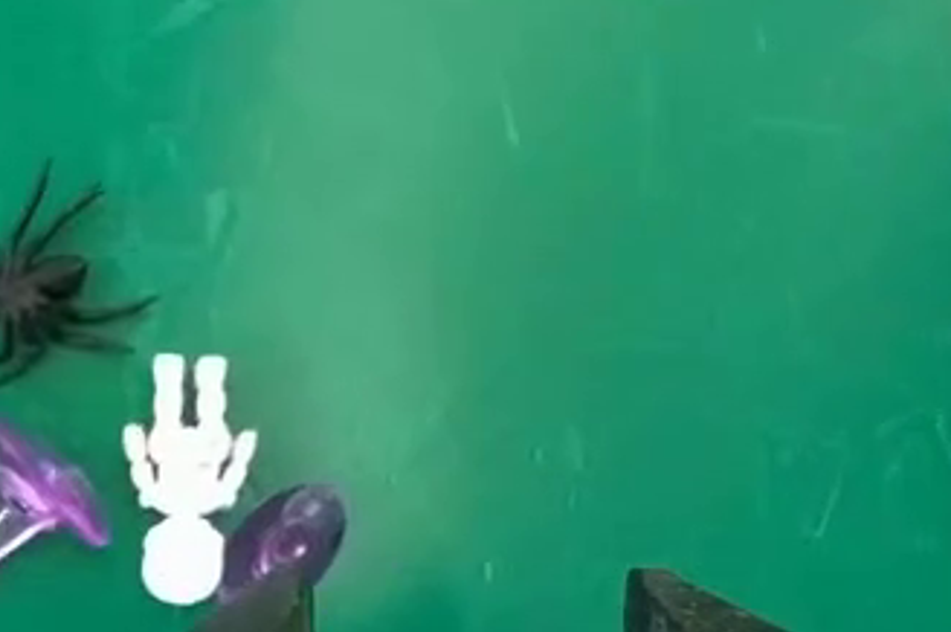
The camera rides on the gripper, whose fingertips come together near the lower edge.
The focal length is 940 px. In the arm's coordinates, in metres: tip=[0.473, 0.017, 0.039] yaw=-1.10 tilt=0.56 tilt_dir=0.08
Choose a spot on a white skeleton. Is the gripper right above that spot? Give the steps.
White skeleton: at (189, 462)
Spot straight below the gripper: (396, 607)
Offset right in the image ≈ -0.032 m
Offset up in the image ≈ 0.021 m
Image right, in the arm's axes = (cos(yaw), sin(yaw)) = (cos(-1.10), sin(-1.10)) = (0.454, -0.891)
Image up, in the arm's axes = (-sin(yaw), cos(yaw)) = (0.891, 0.454)
Move = offset right · image right + offset up · image up = -0.032 · (0.454, -0.891) + 0.021 · (0.891, 0.454) = (0.004, 0.038) m
New position = tip + move = (0.473, 0.017) + (0.004, 0.038) = (0.477, 0.055) m
Length of the move = √(0.004² + 0.038²) = 0.038 m
Lined up (within 0.02 m)? 0.038 ≥ 0.02, so no
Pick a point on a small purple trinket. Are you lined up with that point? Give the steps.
Small purple trinket: at (285, 537)
Spot straight below the gripper: (396, 607)
Offset right in the image ≈ -0.017 m
Offset up in the image ≈ 0.011 m
Image right, in the arm's axes = (cos(yaw), sin(yaw)) = (cos(-1.10), sin(-1.10)) = (0.454, -0.891)
Image up, in the arm's axes = (-sin(yaw), cos(yaw)) = (0.891, 0.454)
Move = offset right · image right + offset up · image up = -0.017 · (0.454, -0.891) + 0.011 · (0.891, 0.454) = (0.002, 0.020) m
New position = tip + move = (0.473, 0.017) + (0.002, 0.020) = (0.475, 0.037) m
Length of the move = √(0.002² + 0.020²) = 0.02010 m
Lined up (within 0.02 m)? 0.02010 ≥ 0.02, so no
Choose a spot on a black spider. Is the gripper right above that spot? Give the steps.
Black spider: at (21, 279)
Spot straight below the gripper: (396, 607)
Offset right in the image ≈ -0.056 m
Offset up in the image ≈ 0.048 m
Image right, in the arm's axes = (cos(yaw), sin(yaw)) = (cos(-1.10), sin(-1.10)) = (0.454, -0.891)
Image up, in the arm's axes = (-sin(yaw), cos(yaw)) = (0.891, 0.454)
Move = offset right · image right + offset up · image up = -0.056 · (0.454, -0.891) + 0.048 · (0.891, 0.454) = (0.017, 0.072) m
New position = tip + move = (0.473, 0.017) + (0.017, 0.072) = (0.490, 0.089) m
Length of the move = √(0.017² + 0.072²) = 0.074 m
Lined up (within 0.02 m)? 0.074 ≥ 0.02, so no
